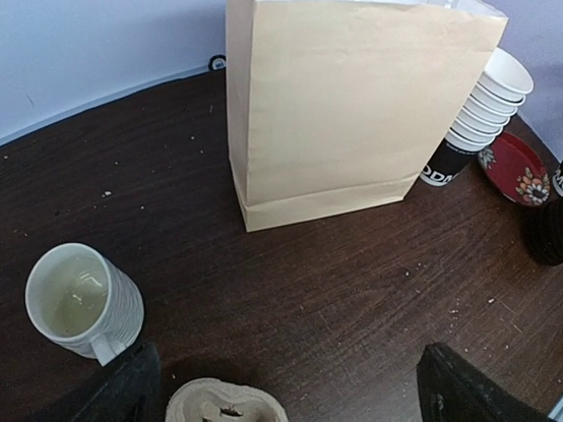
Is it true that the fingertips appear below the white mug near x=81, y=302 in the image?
yes

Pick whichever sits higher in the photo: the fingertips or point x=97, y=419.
the fingertips

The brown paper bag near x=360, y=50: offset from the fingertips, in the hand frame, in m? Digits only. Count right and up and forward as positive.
0.046, 0.083, 0.168

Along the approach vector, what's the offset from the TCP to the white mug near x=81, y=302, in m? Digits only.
0.165

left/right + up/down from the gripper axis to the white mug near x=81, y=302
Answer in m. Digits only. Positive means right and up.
-0.223, -0.152

